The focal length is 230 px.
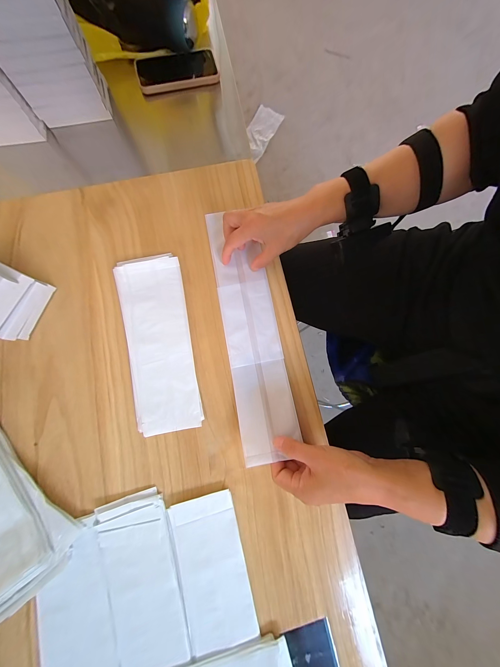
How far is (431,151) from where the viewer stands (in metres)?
0.241

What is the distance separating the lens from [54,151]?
0.470 m

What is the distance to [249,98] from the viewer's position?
107.4 cm

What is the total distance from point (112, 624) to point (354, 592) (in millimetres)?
300

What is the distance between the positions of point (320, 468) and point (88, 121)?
0.731 meters

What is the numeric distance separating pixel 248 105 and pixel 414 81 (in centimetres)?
88.2

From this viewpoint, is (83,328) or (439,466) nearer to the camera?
(439,466)

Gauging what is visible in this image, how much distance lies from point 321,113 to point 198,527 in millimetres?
1542

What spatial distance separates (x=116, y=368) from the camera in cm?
32.8

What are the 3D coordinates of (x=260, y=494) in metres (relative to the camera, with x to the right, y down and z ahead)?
(0.014, 0.213, 0.300)

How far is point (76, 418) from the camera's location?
0.312 m

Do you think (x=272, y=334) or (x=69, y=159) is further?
(x=69, y=159)

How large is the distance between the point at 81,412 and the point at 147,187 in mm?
366

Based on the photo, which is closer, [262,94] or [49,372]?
[49,372]

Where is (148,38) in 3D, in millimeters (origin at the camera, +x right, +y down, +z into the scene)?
(-209, -605, 463)

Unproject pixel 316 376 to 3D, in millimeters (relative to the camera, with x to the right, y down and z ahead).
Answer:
(253, 164, 857)

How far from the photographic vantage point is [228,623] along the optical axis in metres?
0.276

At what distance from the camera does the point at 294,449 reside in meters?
0.251

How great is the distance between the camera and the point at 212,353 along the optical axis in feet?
1.088

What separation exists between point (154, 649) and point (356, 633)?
24.4cm

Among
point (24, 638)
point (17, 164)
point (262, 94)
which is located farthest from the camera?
point (262, 94)

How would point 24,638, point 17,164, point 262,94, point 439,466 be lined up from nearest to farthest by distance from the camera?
point 439,466 < point 24,638 < point 17,164 < point 262,94

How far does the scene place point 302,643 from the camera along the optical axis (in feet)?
0.911
